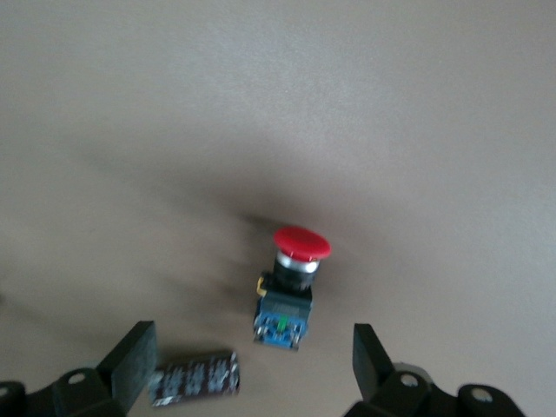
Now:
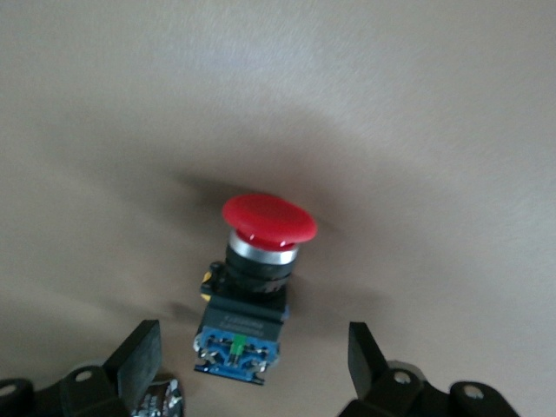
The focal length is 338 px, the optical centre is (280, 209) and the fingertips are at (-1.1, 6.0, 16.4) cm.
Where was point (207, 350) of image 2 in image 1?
[262, 327]
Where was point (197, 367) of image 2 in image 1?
[255, 340]
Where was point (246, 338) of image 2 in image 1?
[287, 318]
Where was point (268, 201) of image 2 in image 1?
[301, 231]
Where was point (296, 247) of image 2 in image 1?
[318, 261]
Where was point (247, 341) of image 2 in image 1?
[288, 321]
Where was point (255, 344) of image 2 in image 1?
[293, 323]
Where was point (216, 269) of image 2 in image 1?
[267, 276]
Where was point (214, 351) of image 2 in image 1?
[266, 328]
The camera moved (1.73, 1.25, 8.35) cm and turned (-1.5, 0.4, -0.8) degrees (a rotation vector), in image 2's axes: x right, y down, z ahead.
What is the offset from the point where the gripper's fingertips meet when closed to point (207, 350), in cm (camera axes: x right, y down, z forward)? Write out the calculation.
Same point in image 1: (262, 327)
Lens distortion: small
Without the rotation = (262, 327) rotated by (1.5, -0.4, 0.8) degrees = (258, 317)
Shift in x = 258 - 207 = 51 px
Pixels from centre = 258 - 280 = -22 px
Depth = (focal length · move right - pixels from centre · move ahead) / shift = (338 · 1.73 - (-22) · 8.35) / 51 = (584.74 - (-183.7)) / 51 = 768.44 / 51 = 15.1 cm
Right of the camera = (x - centre x) · depth / focal length = (207 - 280) · 15.1 / 338 = -3.3 cm
Down from the camera = (y - centre y) · depth / focal length = (350 - 209) · 15.1 / 338 = 6.3 cm
Offset = (right, down, depth) - fingertips = (-3.3, 6.3, 15.1) - (-1.1, 6.0, 16.4) = (-2.2, 0.3, -1.3) cm
Between the fingers? maybe
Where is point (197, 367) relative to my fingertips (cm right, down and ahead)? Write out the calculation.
Same point in image 1: (255, 340)
Lens distortion: small
Without the rotation = (255, 340) rotated by (1.5, -0.4, 0.8) degrees = (251, 330)
Shift in x = 251 - 197 = 54 px
Pixels from centre = 251 - 280 = -29 px
Depth = (focal length · move right - pixels from centre · move ahead) / shift = (338 · 1.73 - (-29) · 8.35) / 54 = (584.74 - (-242.15)) / 54 = 826.89 / 54 = 15.3 cm
Right of the camera = (x - centre x) · depth / focal length = (197 - 280) · 15.3 / 338 = -3.8 cm
Down from the camera = (y - centre y) · depth / focal length = (367 - 209) · 15.3 / 338 = 7.2 cm
Offset = (right, down, depth) - fingertips = (-3.8, 7.2, 15.3) - (-1.1, 6.0, 16.4) = (-2.7, 1.2, -1.1) cm
Between the fingers? maybe
